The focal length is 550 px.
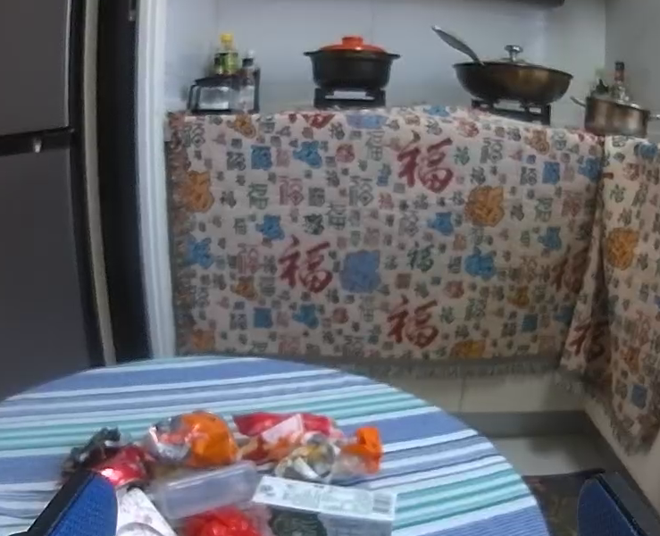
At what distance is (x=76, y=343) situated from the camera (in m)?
1.256

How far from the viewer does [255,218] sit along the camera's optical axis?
120.5cm

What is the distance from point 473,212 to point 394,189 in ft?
0.597

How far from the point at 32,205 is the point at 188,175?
15.50 inches

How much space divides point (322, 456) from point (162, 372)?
13.94 inches

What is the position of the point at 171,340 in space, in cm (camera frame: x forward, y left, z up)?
(127.3, 38.0, -16.9)

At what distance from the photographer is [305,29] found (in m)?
1.653

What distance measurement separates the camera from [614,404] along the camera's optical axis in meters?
1.087

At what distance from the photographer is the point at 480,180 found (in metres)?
1.162

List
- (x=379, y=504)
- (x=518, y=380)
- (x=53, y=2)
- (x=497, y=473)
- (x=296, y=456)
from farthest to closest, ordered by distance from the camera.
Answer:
(x=518, y=380)
(x=53, y=2)
(x=497, y=473)
(x=296, y=456)
(x=379, y=504)

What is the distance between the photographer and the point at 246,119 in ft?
3.757

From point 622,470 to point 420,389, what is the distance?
1.793 feet

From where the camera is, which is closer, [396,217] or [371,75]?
[396,217]

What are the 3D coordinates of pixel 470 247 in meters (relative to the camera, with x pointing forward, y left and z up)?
(1.205, -0.311, 0.047)

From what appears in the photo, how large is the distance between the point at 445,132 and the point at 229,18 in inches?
36.38

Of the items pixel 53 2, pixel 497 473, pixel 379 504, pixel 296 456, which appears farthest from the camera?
pixel 53 2

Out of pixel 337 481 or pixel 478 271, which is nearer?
pixel 337 481

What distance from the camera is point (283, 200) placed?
1.191m

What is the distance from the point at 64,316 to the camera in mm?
1238

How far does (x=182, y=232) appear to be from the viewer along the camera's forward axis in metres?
1.220

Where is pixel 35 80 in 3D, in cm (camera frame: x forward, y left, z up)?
(110.0, 67.9, 44.6)

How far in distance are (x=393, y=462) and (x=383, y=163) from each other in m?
0.735

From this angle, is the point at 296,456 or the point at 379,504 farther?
the point at 296,456
